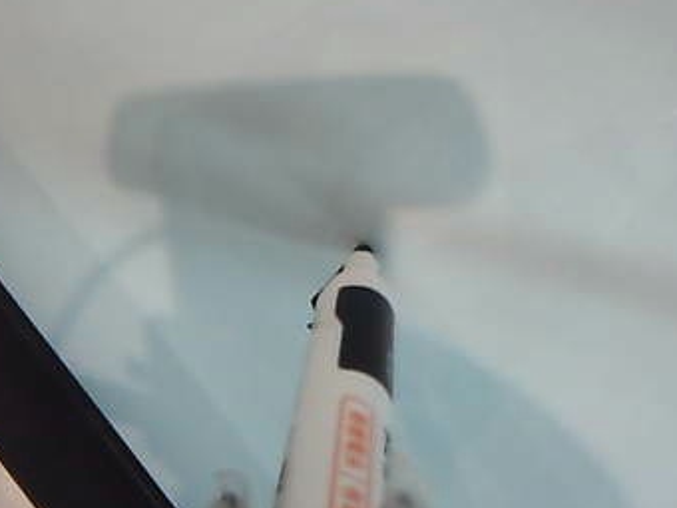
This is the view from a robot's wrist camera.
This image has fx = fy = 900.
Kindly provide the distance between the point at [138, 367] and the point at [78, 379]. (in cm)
Roughly 5.0 cm.

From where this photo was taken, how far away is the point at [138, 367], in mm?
Somewhere near 315 mm.

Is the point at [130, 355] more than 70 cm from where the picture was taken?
No.

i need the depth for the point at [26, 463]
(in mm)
Somewhere near 344 mm.

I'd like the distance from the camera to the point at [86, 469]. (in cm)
The camera is 35.0 cm from the point at [86, 469].

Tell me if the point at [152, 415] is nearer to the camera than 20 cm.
No.

